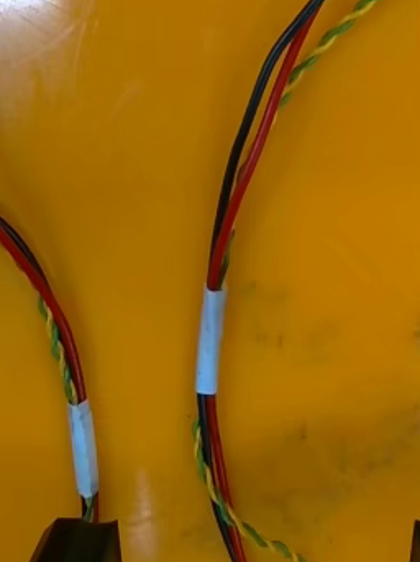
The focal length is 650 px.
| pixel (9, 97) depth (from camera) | 12.8 cm. |
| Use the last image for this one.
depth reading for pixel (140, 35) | 12.0 cm. |
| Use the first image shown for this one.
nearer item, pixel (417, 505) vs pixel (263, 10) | Pixel (263, 10). |
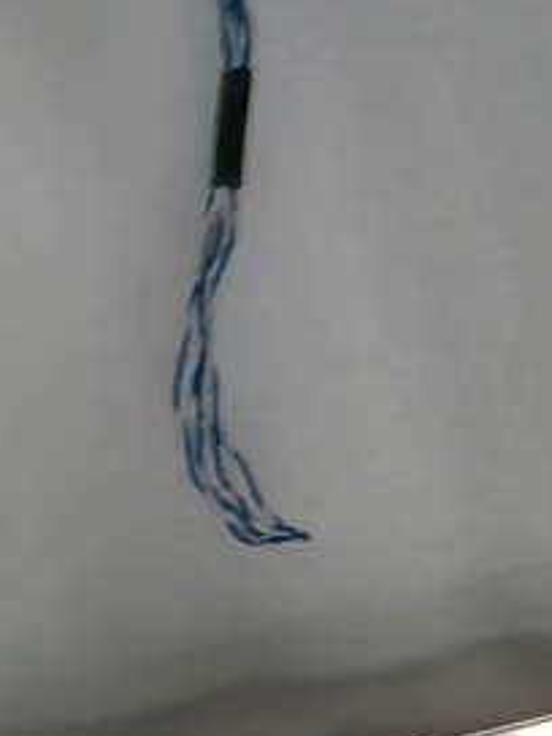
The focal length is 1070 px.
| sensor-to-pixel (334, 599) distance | 20.9 cm. |
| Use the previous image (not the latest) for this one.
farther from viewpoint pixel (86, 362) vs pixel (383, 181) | Pixel (86, 362). |
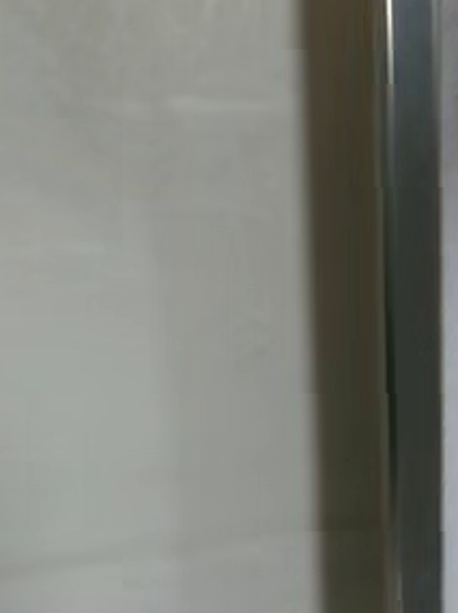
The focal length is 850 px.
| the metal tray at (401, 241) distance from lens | 17.0 cm. |
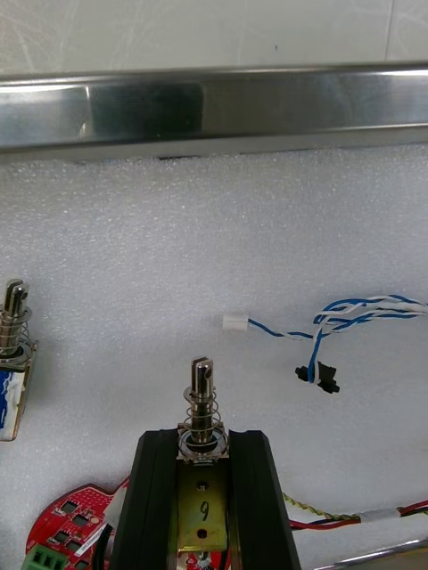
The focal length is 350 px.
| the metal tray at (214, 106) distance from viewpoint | 6.9 cm. |
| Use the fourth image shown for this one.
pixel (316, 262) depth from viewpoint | 11.6 cm. |
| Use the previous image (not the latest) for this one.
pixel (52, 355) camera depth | 17.4 cm. |
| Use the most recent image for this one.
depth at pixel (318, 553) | 19.3 cm. |
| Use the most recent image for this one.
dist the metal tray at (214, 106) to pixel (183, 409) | 10.6 cm. |
